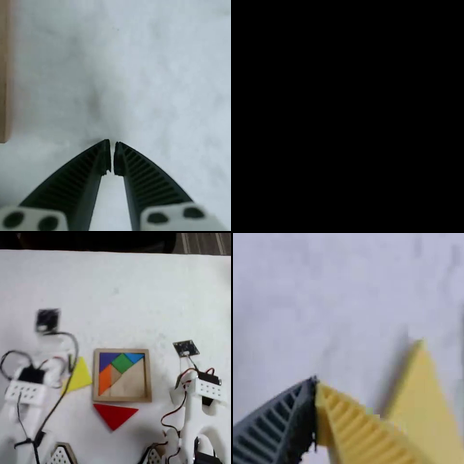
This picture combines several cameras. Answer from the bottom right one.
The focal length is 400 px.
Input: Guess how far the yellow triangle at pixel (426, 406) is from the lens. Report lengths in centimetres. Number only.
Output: 17.2
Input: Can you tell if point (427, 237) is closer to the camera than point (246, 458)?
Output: no
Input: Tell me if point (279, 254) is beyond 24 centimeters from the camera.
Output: no
